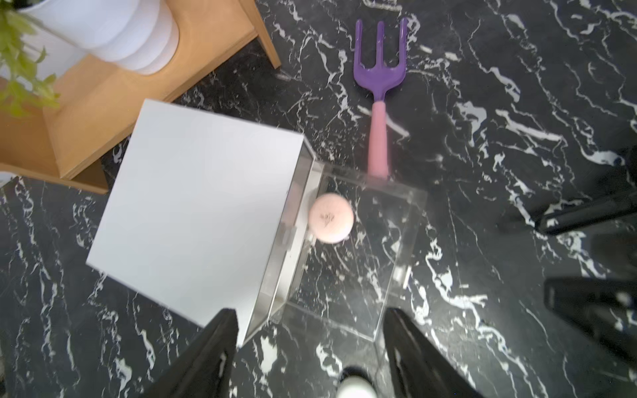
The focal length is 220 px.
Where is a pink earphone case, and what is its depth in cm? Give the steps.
Pixel: (330, 217)
Opposite edges: (308, 218), (354, 218)
Apparent size = 354 - 308 = 46 px
Real size ≈ 4.9 cm
Depth = focal length · real size / apparent size = 220 · 4.9 / 46 = 23.4 cm
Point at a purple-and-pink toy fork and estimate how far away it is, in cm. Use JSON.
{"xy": [377, 85], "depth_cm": 30.7}
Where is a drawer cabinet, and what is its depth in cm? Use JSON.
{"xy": [193, 207], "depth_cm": 18.7}
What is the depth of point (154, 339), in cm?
33.5
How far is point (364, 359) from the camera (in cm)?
27.5
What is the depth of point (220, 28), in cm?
29.4
